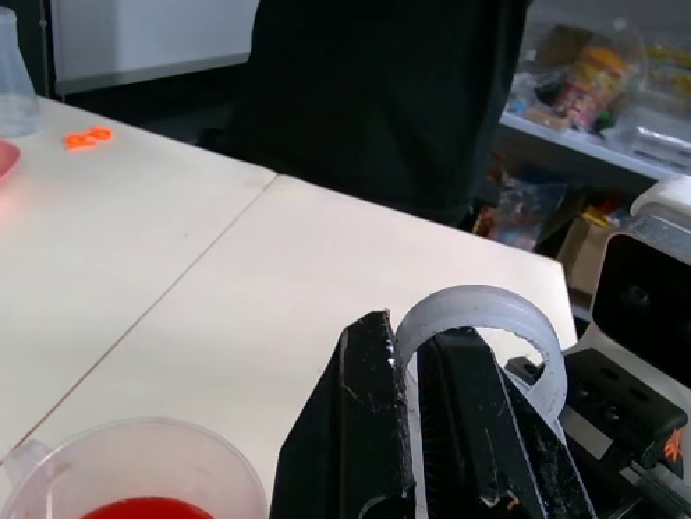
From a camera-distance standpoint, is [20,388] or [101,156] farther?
[101,156]

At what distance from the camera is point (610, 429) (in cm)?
15.4

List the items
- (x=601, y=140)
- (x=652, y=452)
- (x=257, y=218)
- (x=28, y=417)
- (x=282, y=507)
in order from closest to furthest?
(x=282, y=507)
(x=652, y=452)
(x=28, y=417)
(x=257, y=218)
(x=601, y=140)

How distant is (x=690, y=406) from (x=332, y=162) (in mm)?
670

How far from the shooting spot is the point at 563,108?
1529 mm

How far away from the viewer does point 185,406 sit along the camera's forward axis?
372 mm

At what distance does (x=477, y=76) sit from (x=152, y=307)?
54.4cm

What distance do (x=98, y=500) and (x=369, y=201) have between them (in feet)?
2.017

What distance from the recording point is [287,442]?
70mm

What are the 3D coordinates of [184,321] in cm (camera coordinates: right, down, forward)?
(-13.1, 5.1, 44.6)

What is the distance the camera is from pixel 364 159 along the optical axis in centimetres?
78.8

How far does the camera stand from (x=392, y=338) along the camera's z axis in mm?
82

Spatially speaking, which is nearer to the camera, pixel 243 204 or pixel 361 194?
pixel 243 204

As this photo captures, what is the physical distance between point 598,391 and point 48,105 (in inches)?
30.14

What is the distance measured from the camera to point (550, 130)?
1470 millimetres

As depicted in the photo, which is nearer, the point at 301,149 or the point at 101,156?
the point at 101,156

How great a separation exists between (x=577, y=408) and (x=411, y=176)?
0.668 m

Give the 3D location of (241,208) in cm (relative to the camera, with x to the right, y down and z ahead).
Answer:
(-11.9, -5.8, 63.4)

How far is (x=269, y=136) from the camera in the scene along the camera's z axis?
80.5 centimetres

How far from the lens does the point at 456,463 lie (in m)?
0.063

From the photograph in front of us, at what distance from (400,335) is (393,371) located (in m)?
0.017

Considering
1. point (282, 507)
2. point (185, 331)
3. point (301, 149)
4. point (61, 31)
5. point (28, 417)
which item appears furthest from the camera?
point (61, 31)

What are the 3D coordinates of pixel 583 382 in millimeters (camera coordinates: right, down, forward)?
(73, 38, 167)
